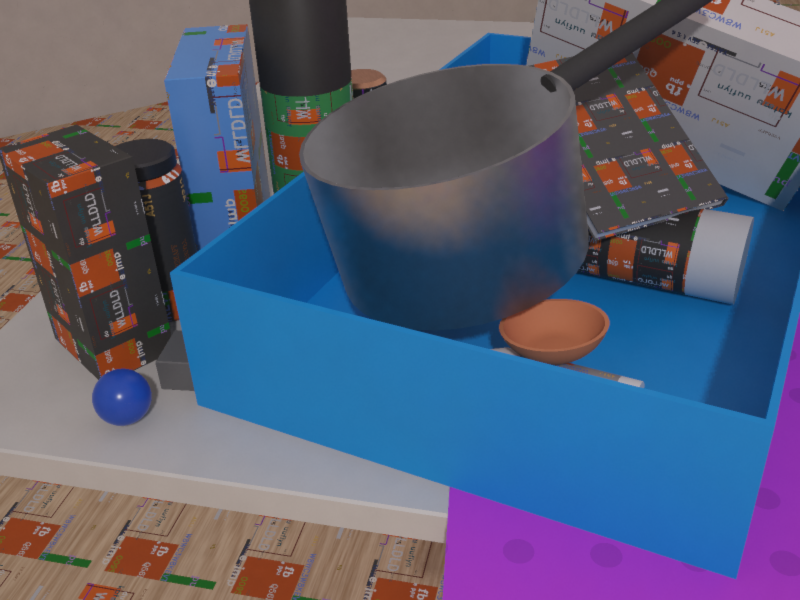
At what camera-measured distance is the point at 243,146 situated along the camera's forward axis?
76.9 centimetres

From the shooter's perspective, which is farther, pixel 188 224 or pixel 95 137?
pixel 188 224

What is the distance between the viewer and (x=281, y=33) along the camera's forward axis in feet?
2.567

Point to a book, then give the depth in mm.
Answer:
(635,154), 771 mm

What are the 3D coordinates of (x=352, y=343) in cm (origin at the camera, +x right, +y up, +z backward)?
(-3.1, -2.8, -57.7)

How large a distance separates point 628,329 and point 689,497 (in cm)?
24.8

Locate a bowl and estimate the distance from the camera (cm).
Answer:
(555, 330), 66.3 cm

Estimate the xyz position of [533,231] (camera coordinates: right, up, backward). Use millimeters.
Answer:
(89, 46, -594)

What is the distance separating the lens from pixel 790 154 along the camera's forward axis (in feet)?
2.779

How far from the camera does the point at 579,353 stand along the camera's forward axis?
23.91 inches

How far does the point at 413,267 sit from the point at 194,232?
0.960 ft

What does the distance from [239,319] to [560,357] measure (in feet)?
0.729

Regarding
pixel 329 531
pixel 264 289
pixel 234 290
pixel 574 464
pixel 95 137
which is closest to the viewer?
pixel 574 464

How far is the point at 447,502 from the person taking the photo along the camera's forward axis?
595 millimetres

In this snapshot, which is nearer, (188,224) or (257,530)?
(188,224)

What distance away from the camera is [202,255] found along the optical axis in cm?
64.5

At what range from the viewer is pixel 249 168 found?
2.562 feet

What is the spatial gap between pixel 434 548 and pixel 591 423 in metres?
0.888

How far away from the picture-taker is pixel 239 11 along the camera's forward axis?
9.879 feet
